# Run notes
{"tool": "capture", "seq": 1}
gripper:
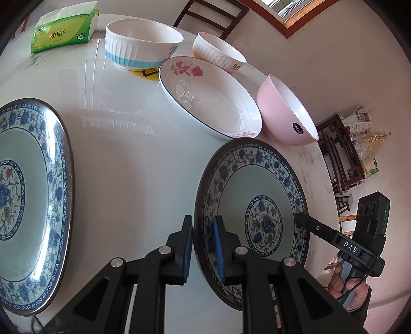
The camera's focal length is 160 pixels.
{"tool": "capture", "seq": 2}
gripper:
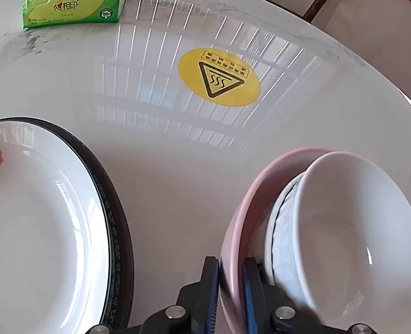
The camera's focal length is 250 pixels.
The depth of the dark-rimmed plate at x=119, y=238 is 13 cm.
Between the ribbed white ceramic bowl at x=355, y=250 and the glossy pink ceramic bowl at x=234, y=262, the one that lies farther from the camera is the ribbed white ceramic bowl.
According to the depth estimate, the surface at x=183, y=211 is 19 cm from the camera.
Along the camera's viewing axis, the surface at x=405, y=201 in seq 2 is 12 cm out.
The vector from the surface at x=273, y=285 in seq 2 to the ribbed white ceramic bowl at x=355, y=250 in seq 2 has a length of 9 cm.
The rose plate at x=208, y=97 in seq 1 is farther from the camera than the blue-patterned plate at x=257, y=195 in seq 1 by 5 cm.
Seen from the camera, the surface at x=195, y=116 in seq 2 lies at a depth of 23 cm.
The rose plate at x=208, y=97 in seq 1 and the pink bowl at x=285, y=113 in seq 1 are 12 cm apart.
